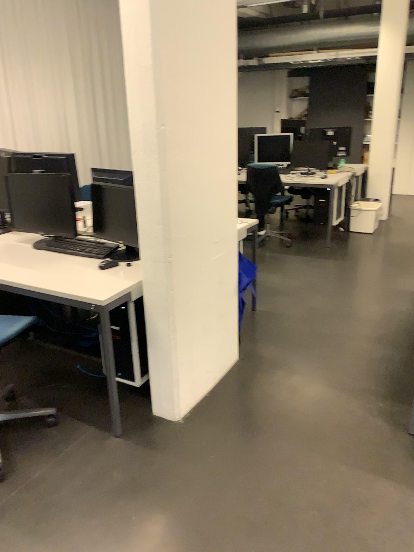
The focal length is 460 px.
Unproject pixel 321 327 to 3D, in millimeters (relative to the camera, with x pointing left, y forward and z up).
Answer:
(-830, 3295, -417)

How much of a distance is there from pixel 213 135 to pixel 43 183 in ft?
3.74

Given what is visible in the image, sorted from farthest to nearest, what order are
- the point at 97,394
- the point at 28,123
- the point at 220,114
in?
the point at 28,123
the point at 97,394
the point at 220,114

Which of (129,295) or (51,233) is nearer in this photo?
(129,295)

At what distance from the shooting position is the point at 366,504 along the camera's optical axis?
1.82 m

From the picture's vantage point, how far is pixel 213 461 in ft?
6.75

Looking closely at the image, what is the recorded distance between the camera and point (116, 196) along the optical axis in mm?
2553

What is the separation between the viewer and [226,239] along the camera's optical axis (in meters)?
2.50

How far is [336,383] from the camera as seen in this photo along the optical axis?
2.62m

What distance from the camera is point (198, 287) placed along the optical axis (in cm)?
232

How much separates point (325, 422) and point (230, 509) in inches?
28.6

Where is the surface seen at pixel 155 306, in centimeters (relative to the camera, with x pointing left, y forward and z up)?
(24, 218, -17)

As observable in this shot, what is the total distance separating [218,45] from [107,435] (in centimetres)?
193

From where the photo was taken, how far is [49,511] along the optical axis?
71.7 inches

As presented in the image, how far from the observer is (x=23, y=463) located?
2068 millimetres

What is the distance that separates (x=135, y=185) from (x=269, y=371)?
1435 mm

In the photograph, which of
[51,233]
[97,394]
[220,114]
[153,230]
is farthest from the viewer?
[51,233]

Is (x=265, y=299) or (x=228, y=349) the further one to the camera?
(x=265, y=299)

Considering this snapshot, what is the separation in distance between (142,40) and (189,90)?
30cm

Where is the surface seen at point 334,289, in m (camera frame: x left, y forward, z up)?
(-1.11, 3.97, -0.17)

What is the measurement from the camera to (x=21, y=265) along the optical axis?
253 cm

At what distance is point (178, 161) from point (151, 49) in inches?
17.8

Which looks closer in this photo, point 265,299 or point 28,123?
point 265,299
